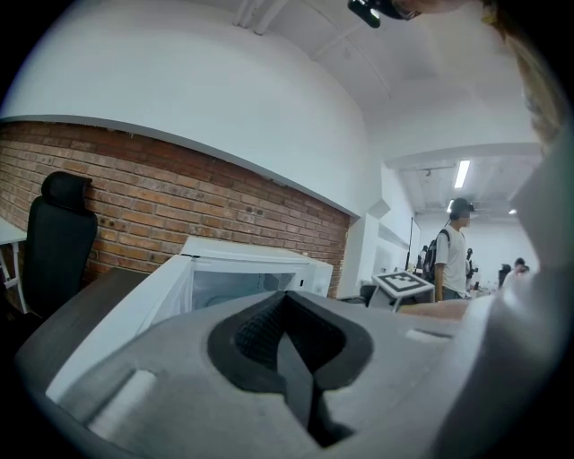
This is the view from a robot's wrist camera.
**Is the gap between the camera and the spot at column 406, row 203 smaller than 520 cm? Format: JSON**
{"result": true}

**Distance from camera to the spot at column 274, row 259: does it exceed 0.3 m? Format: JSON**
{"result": true}

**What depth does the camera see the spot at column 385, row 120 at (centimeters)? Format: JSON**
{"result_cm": 129.0}

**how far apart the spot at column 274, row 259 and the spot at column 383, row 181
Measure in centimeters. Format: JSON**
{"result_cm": 152.9}

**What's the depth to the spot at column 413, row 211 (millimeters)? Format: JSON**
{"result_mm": 3743}

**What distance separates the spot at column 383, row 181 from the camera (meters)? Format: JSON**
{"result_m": 1.258}

